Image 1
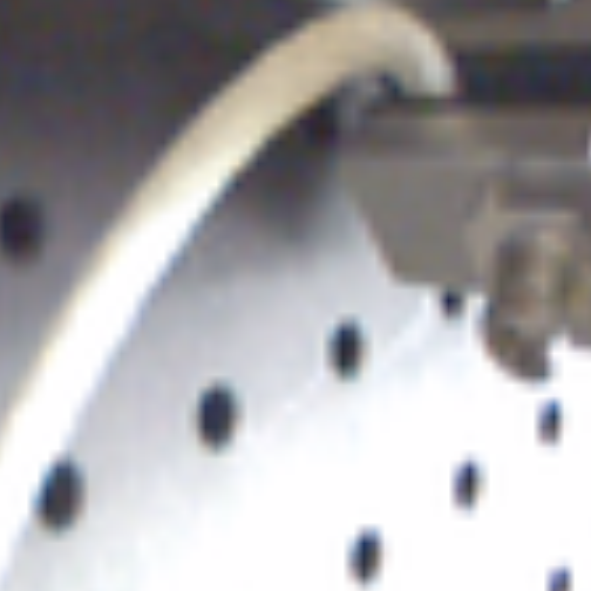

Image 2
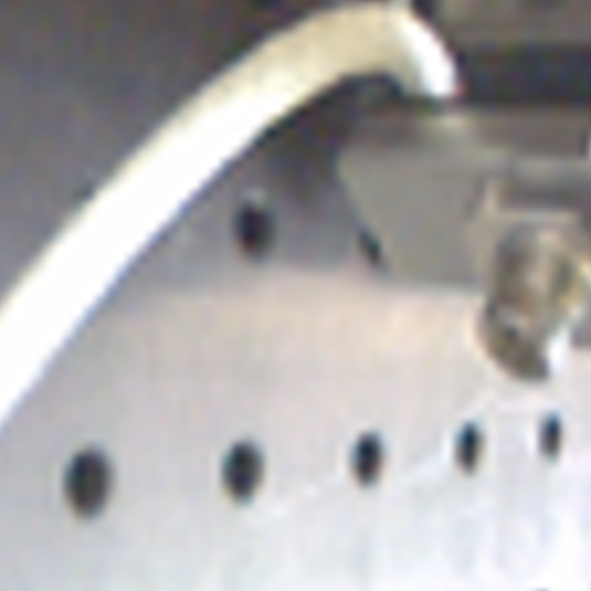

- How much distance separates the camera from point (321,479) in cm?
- It's 15.9 centimeters away.
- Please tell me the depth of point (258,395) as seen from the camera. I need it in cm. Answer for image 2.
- Approximately 15.0 centimeters.
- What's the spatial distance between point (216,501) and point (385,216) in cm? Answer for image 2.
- Roughly 3.6 centimeters.
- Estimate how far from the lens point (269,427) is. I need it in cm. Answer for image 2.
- I'd say 15.2 centimeters.
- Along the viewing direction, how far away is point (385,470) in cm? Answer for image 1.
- Depth: 16.8 centimeters.
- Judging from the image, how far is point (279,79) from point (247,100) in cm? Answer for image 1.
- The distance is about 0.4 centimeters.
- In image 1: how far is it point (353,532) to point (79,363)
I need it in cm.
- About 6.5 centimeters, straight-line.
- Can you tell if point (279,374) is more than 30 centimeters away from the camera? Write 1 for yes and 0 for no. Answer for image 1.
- 0
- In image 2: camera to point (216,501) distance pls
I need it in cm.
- Point (216,501) sits about 14.6 centimeters away.
